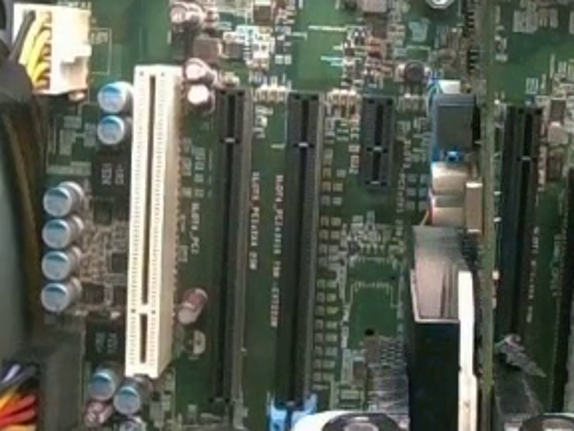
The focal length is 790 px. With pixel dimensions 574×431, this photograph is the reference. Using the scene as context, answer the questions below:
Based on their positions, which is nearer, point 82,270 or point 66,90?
point 66,90

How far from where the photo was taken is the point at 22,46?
20.4 cm

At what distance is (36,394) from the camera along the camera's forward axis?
0.23m

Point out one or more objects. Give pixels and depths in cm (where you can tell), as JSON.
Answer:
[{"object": "gpu", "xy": [441, 352]}, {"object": "motherboard", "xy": [351, 132], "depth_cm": 22.4}]

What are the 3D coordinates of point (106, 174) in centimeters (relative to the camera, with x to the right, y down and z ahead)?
(-5.1, -1.2, 23.4)

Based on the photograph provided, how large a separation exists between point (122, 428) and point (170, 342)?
0.102ft

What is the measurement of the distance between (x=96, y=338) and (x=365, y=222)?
0.278ft

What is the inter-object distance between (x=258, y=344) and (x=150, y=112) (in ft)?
0.24

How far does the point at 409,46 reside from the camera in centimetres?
21.7

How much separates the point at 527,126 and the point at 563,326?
5.9 cm

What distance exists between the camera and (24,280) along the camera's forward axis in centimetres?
24.6

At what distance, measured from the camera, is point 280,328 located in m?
0.23

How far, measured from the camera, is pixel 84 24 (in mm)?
224

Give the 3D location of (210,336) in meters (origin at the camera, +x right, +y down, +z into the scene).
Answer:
(-0.021, 0.034, 0.239)

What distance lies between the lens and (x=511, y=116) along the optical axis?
0.698 feet

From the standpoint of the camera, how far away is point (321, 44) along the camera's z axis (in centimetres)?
22.0
